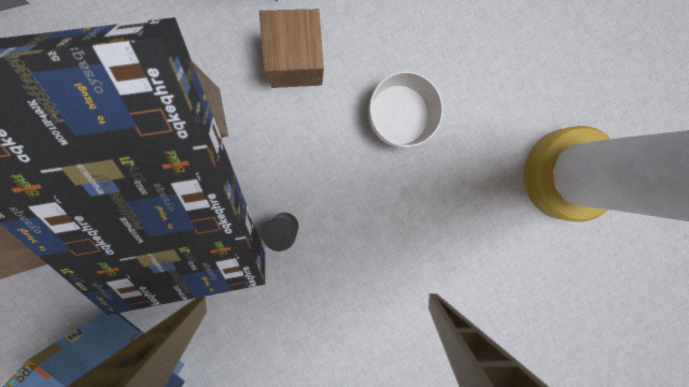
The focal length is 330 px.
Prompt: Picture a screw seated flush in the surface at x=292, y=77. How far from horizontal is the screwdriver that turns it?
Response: 0°

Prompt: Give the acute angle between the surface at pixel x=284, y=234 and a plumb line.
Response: 90°

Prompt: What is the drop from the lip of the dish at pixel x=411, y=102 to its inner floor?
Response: 0.025 meters

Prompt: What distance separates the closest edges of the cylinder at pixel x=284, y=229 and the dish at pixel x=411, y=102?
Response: 0.102 meters

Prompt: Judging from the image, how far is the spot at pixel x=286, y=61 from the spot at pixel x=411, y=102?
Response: 0.119 meters

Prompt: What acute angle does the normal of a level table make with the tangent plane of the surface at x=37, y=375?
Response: 90°

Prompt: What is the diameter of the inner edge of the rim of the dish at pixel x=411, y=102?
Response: 0.060 meters

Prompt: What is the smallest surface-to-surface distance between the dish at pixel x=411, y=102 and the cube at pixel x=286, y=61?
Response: 0.044 meters

